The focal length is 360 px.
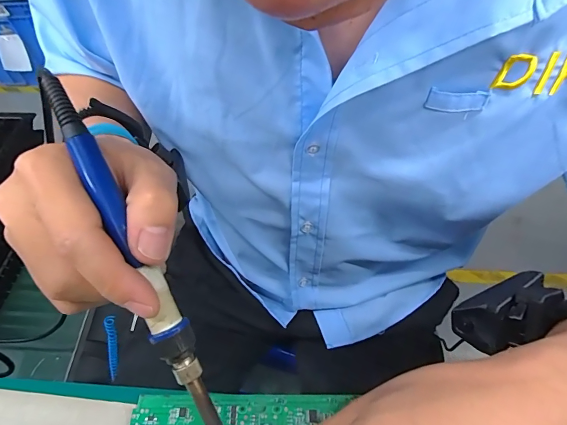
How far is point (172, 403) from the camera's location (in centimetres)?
21.3

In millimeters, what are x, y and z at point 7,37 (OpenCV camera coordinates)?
(-1098, -692, 1428)

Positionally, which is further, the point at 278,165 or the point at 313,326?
the point at 313,326

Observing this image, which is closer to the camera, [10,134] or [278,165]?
[278,165]

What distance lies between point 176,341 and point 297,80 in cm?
17.7

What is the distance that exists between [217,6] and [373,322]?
1.189 ft

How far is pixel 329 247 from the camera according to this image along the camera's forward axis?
1.165ft

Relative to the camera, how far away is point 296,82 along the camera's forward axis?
0.25 metres

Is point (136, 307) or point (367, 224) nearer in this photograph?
point (136, 307)

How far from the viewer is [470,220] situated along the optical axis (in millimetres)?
297

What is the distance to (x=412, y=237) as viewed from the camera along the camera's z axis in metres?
0.35

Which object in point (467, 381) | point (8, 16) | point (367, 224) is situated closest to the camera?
point (467, 381)

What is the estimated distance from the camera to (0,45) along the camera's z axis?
4.709 ft

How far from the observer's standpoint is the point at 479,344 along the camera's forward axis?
22.1cm

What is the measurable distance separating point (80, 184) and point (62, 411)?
0.15 metres

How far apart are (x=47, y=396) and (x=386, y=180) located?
28.2cm

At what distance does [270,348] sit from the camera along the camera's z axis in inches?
20.61

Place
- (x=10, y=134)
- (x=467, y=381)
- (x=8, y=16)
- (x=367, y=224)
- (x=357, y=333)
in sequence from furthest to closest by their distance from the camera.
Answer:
(x=8, y=16) → (x=10, y=134) → (x=357, y=333) → (x=367, y=224) → (x=467, y=381)

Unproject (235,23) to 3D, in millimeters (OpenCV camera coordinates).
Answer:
(-30, -114, 226)

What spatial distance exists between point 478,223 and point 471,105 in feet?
0.38

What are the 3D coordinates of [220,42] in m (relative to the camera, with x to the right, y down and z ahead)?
(-0.041, -0.108, 0.235)

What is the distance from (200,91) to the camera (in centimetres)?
26.9

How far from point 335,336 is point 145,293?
12.31 inches
